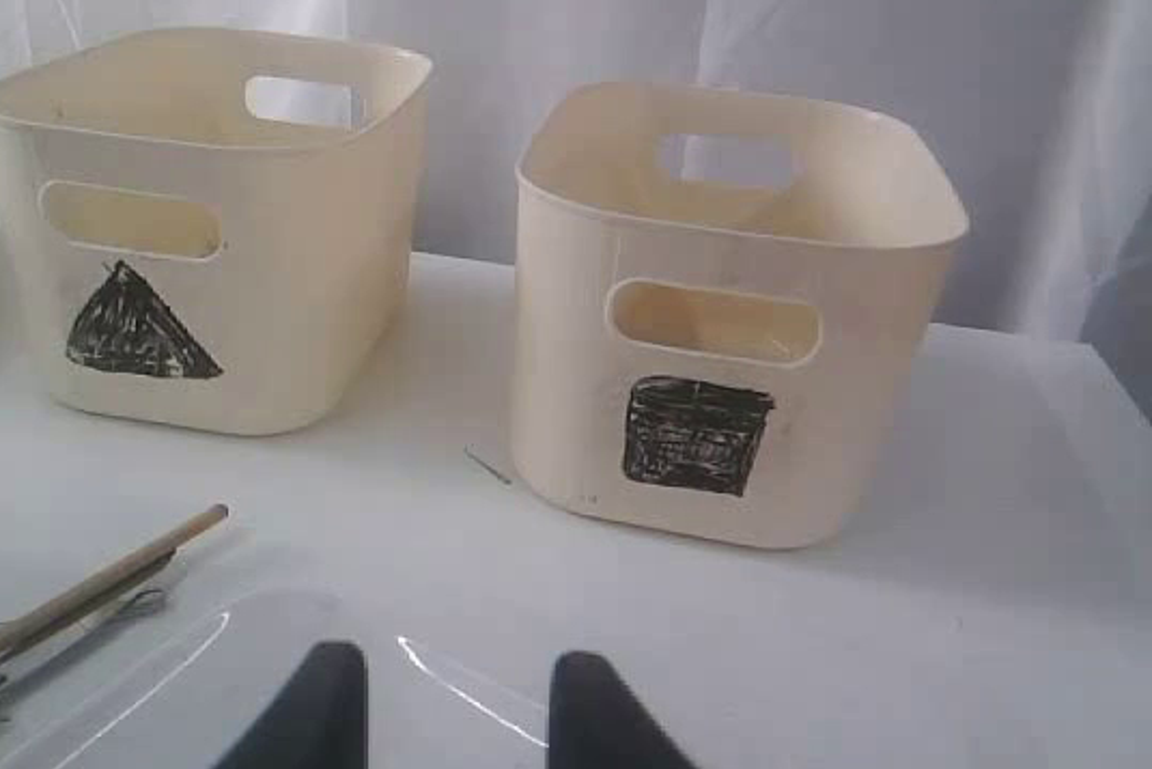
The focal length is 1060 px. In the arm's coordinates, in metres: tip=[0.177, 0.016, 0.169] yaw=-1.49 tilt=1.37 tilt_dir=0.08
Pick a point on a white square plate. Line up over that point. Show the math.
White square plate: at (97, 737)
Where the gripper would land: below the image
Gap right in the image: about -0.105 m
Gap up in the image: about 0.146 m
Image right, in the arm's axes = (cos(yaw), sin(yaw)) = (cos(-1.49), sin(-1.49)) = (0.081, -0.997)
Image up, in the arm's axes = (-sin(yaw), cos(yaw)) = (0.997, 0.081)
Move = gap right * image right + gap up * image up = -0.105 * (0.081, -0.997) + 0.146 * (0.997, 0.081) = (0.137, 0.117) m
Goal = tip + move = (0.177, 0.016) + (0.137, 0.117) = (0.314, 0.133) m
Distance to move = sqrt(0.137^2 + 0.117^2) = 0.180 m
Lined up before moving (within 0.02 m)? 0.180 >= 0.02, so no
